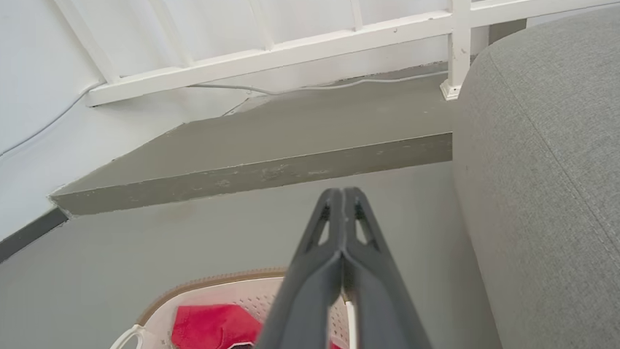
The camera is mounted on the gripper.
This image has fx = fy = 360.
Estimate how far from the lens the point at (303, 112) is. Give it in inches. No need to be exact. The camera is 36 in from the point at (303, 112).
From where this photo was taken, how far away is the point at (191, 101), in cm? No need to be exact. 102 cm from the camera.
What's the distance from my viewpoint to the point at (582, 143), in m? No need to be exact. Somewhere near 0.25 m.
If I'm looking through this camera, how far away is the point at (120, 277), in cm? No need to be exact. 73 cm from the camera.
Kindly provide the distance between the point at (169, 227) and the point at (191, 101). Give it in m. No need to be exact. 0.38 m
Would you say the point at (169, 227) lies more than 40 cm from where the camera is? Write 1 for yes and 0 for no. 1
